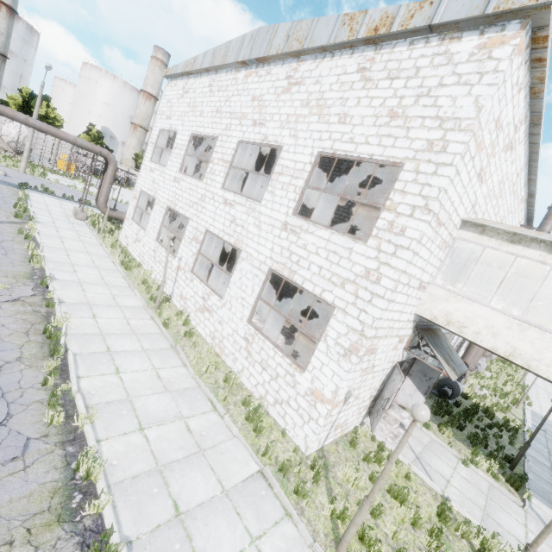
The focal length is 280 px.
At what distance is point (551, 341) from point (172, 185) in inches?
637

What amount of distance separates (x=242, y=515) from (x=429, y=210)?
7.40 meters

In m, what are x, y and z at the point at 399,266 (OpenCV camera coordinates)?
(2.91, -0.23, 6.49)

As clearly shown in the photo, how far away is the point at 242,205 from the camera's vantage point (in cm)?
1074

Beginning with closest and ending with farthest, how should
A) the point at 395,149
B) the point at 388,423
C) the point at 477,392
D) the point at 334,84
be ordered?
the point at 395,149 < the point at 334,84 < the point at 388,423 < the point at 477,392

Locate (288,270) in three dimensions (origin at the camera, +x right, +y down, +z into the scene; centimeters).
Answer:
(40, -18, 874)

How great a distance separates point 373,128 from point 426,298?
513 cm

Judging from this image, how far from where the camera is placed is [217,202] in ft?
39.1

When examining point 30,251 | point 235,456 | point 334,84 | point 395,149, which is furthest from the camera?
point 30,251

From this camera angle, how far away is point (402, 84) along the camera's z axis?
23.3 ft

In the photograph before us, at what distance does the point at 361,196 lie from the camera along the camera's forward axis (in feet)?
58.1

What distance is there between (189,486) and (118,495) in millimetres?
1252

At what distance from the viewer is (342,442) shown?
8562mm

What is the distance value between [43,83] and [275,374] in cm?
3564

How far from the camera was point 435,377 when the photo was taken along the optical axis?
11367 mm

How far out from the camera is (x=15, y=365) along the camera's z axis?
644cm

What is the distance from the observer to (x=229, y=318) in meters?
10.3

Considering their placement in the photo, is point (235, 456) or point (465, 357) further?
point (465, 357)

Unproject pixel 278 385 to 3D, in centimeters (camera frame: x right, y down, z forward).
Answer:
(7, 331, 838)

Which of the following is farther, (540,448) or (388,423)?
(540,448)

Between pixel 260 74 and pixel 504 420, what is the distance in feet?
69.3

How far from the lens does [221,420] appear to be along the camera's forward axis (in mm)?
7391

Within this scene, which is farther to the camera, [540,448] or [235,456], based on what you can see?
[540,448]
